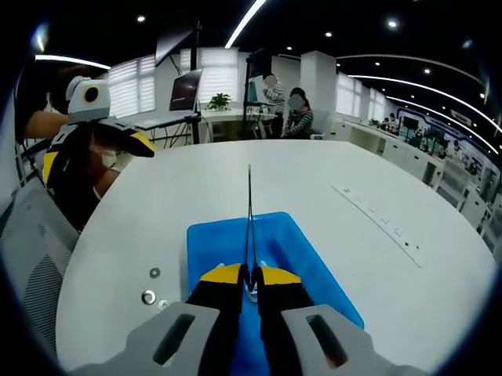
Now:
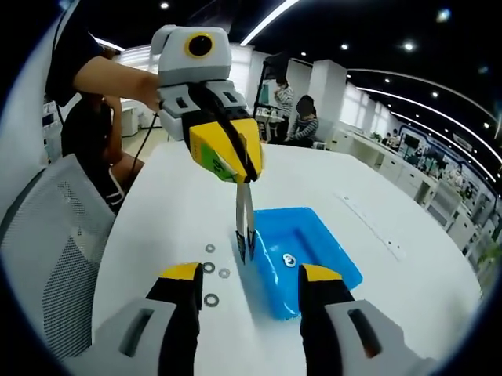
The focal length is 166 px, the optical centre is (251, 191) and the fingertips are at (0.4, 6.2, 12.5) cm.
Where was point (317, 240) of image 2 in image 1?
[293, 251]
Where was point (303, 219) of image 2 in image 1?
[278, 227]
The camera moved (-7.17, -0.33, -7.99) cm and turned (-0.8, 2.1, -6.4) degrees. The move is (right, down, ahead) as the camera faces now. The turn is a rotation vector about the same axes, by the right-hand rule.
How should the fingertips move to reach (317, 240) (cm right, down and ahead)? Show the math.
In image 1: (293, 251)
Lens distortion: too large to triangulate
Depth by eye ≈ 25.6 cm
Right of the camera ≈ 11.0 cm
Down from the camera ≈ 8.4 cm
From the fingertips = (right, down, depth) - fingertips = (11.0, 8.4, 25.6) - (0.4, 6.2, 12.5) = (10.6, 2.2, 13.1) cm
Between the fingers? no
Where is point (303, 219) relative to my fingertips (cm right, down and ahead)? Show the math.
In image 1: (278, 227)
Lens distortion: too large to triangulate
Depth by eye ≈ 28.9 cm
Right of the camera ≈ 9.5 cm
Down from the camera ≈ 5.2 cm
From the fingertips = (right, down, depth) - fingertips = (9.5, 5.2, 28.9) - (0.4, 6.2, 12.5) = (9.1, -1.0, 16.4) cm
Between the fingers? no
